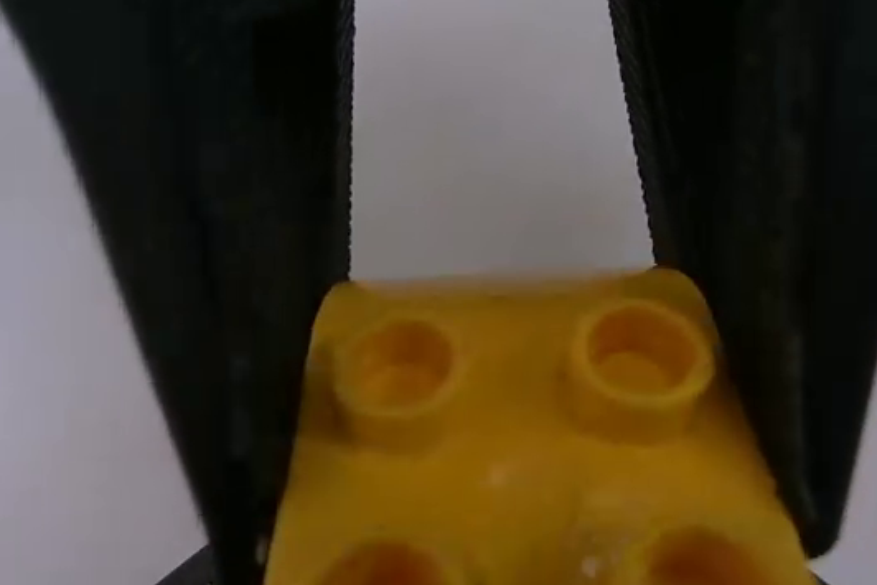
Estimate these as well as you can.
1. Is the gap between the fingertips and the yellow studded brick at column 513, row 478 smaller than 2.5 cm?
no
